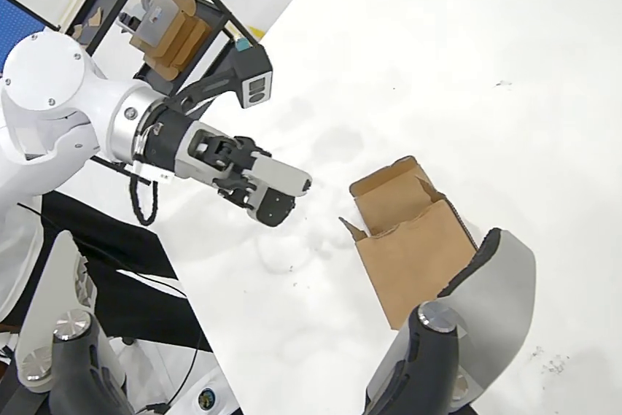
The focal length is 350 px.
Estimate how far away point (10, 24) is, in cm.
338.8
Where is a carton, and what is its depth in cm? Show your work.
Pixel: (408, 260)
Edges: (362, 263), (457, 213)
Size in pixels = √((457 − 362)² + (263 − 213)²) = 107 px
Actual size ≈ 8.7 cm
Depth = focal length × actual size / size in pixels = 350 × 8.7 / 107 = 28.5 cm
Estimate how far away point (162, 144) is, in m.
0.311
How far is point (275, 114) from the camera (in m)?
0.545
